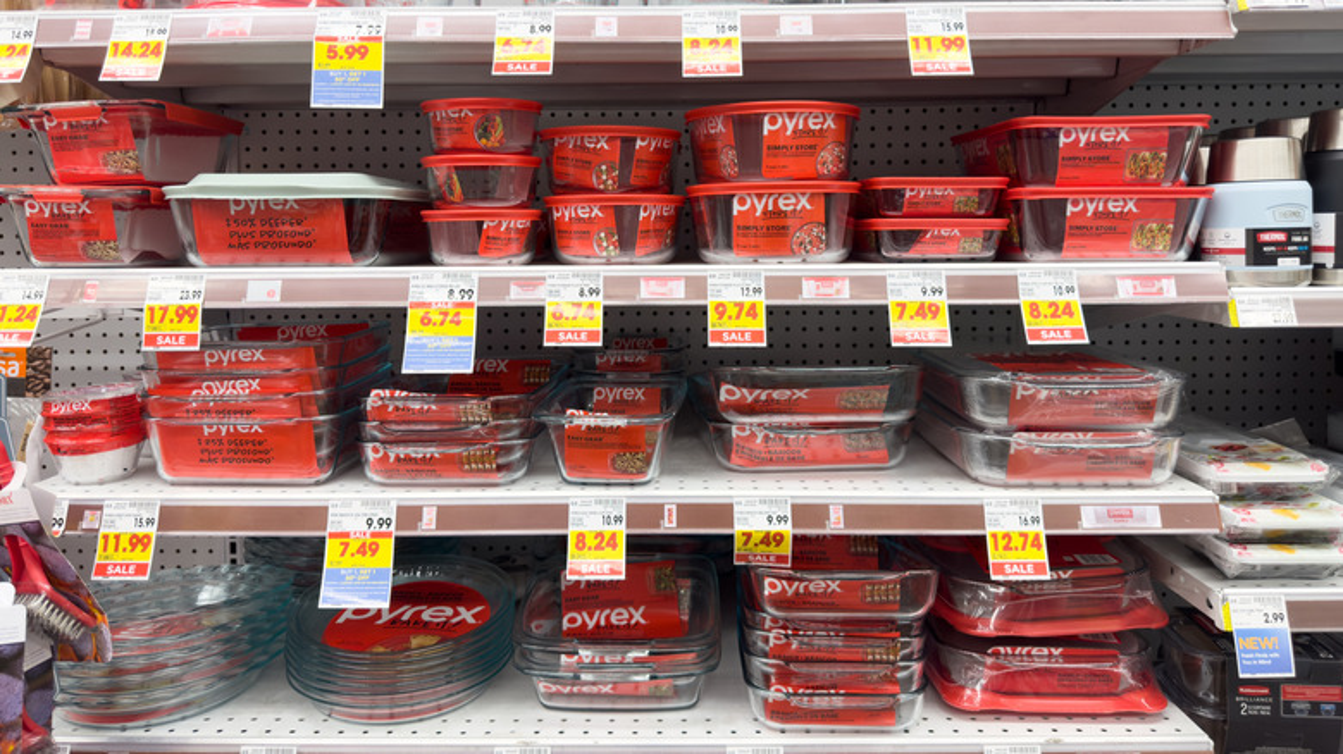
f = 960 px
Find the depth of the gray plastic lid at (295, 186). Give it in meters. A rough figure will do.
I'd estimate 0.99 meters.
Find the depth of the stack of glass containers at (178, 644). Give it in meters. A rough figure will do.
I'd estimate 1.06 meters.
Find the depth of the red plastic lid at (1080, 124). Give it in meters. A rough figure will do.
I'd estimate 1.01 meters.
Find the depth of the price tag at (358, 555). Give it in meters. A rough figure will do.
I'd estimate 0.99 meters.
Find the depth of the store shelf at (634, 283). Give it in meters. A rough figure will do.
I'd estimate 0.97 meters.
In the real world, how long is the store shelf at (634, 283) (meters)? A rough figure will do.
Around 1.19 meters long.
